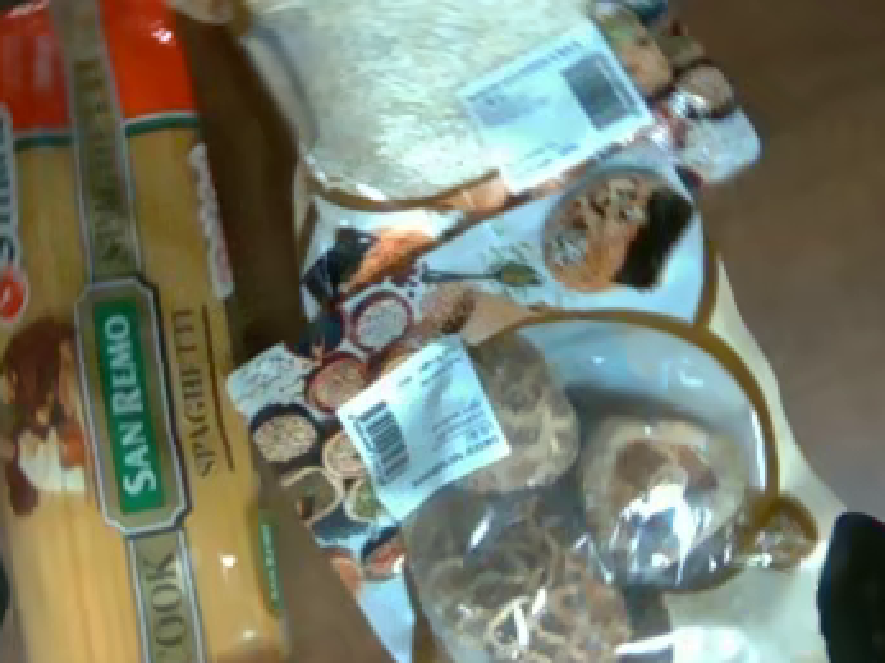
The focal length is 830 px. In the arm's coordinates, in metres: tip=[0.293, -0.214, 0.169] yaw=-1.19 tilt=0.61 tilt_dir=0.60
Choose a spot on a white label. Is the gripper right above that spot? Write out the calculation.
White label: pixel (418, 421)
Where the gripper would land: (494, 456)
Gap right in the image ≈ -0.024 m
Gap up in the image ≈ 0.011 m
Image right, in the arm's axes = (cos(yaw), sin(yaw)) = (cos(-1.19), sin(-1.19)) = (0.372, -0.928)
Image up, in the arm's axes = (-sin(yaw), cos(yaw)) = (0.928, 0.372)
Move = gap right × image right + gap up × image up = -0.024 × (0.372, -0.928) + 0.011 × (0.928, 0.372) = (0.001, 0.026) m
New position = tip + move = (0.293, -0.214) + (0.001, 0.026) = (0.294, -0.188) m
Length of the move = √(0.001² + 0.026²) = 0.026 m
Lined up (within 0.02 m)? 0.026 ≥ 0.02, so no
